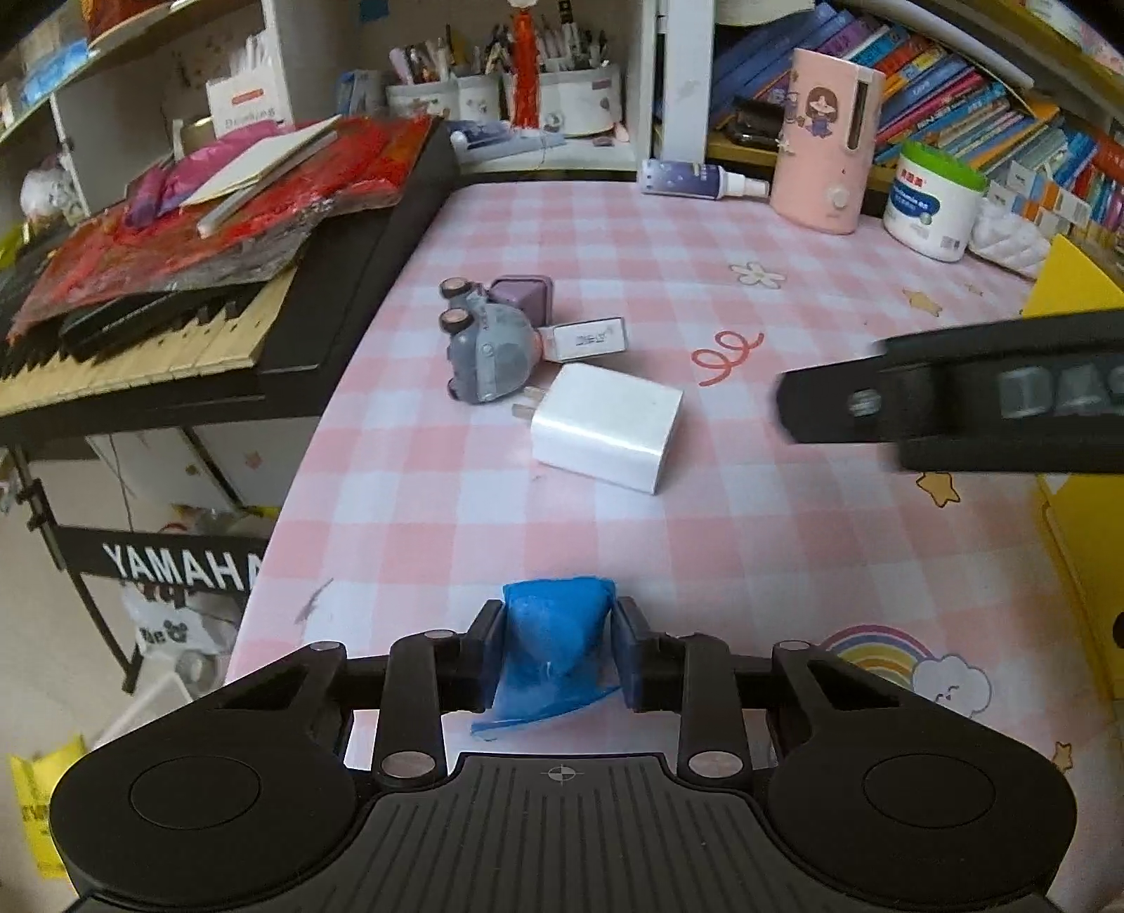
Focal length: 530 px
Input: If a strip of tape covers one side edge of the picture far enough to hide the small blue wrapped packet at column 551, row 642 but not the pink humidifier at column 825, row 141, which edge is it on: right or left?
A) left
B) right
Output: A
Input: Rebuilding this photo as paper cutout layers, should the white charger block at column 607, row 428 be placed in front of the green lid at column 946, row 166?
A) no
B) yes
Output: B
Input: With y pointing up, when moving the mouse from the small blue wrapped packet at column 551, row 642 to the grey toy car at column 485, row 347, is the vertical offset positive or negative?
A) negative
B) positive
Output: B
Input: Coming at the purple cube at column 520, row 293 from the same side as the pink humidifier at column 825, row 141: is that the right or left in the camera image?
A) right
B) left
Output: A
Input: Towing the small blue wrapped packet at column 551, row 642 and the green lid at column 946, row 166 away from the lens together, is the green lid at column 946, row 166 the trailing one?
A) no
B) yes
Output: A
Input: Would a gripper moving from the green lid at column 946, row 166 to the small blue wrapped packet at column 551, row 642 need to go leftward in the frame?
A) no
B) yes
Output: B
